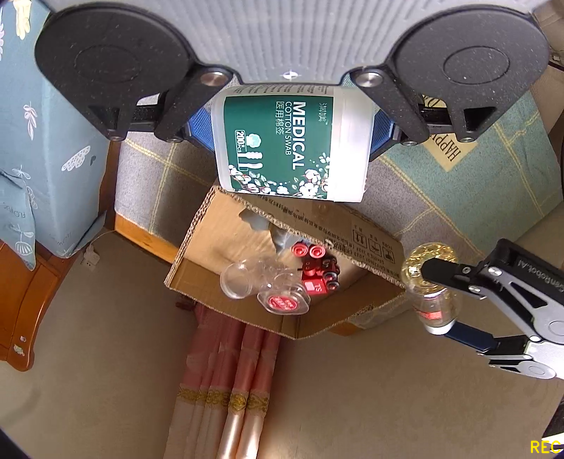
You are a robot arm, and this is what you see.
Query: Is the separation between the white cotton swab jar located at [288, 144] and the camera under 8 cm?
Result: No.
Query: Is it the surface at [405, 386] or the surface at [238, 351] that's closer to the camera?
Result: surface at [405, 386]
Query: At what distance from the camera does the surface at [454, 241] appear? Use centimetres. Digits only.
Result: 32.7
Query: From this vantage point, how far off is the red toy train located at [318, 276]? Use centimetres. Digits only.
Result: 34.2
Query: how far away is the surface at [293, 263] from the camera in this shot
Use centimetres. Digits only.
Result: 37.0
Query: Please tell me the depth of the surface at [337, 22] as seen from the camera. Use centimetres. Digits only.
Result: 3.8
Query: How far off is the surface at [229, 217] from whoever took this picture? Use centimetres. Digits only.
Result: 33.0
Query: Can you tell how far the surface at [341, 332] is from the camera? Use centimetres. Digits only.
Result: 55.8
